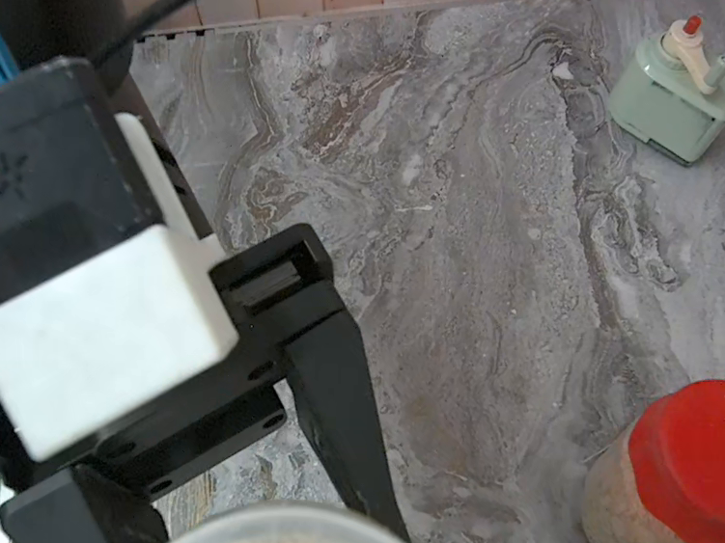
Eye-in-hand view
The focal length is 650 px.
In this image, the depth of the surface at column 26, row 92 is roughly 3.6 inches.
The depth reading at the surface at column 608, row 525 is 13.6 inches.
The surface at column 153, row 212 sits 3.7 inches from the camera.
